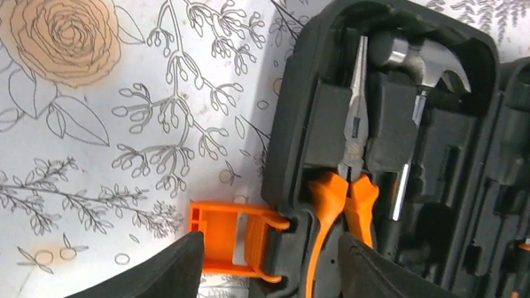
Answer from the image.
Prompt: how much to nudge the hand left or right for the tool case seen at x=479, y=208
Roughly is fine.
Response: 16 cm right

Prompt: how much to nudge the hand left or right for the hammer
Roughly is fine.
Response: 9 cm right

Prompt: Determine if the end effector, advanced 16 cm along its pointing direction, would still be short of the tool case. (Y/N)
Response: N

